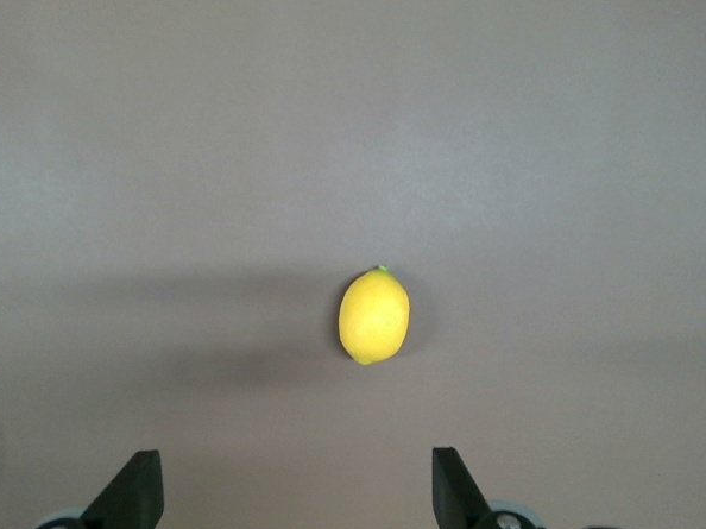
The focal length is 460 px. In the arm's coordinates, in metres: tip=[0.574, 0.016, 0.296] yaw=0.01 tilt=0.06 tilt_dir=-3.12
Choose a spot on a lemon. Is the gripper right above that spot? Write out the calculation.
Lemon: pixel (374, 312)
Spot straight below the gripper: (332, 312)
Gap right in the picture ≈ 0.039 m
Gap up in the picture ≈ 0.010 m
Picture right, in the arm's axes = (cos(yaw), sin(yaw)) = (cos(0.01), sin(0.01)) = (1.000, 0.010)
Picture up, in the arm's axes = (-sin(yaw), cos(yaw)) = (-0.010, 1.000)
Move = gap right * picture right + gap up * picture up = 0.039 * (1.000, 0.010) + 0.010 * (-0.010, 1.000) = (0.039, 0.010) m
Goal = tip + move = (0.574, 0.016) + (0.039, 0.010) = (0.613, 0.026) m
Distance to move = sqrt(0.039^2 + 0.010^2) = 0.040 m
Lined up (within 0.02 m)? 0.040 >= 0.02, so no
